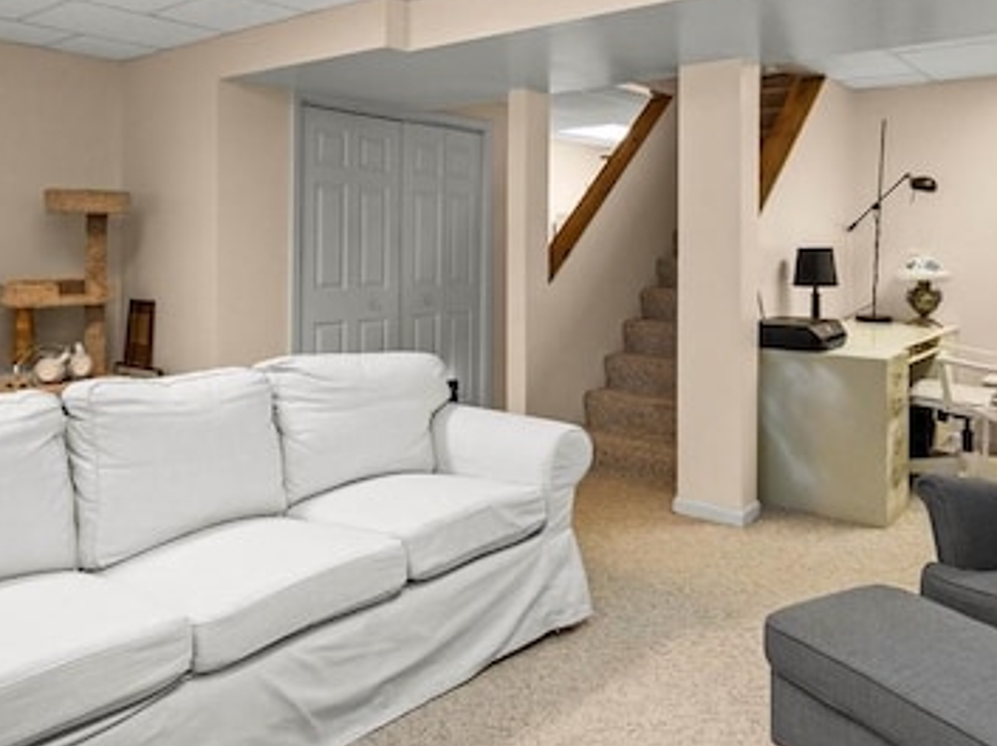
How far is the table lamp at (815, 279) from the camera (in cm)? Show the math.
Edge pixels: (815, 246), (815, 320)
Actual span: about 41.7 cm
Span in the image = 320 - 246 = 74 px
Focal length: about 890 px
Distance from the camera = focal length * actual span / span in the image = 890 * 41.7 / 74 = 501.5 cm
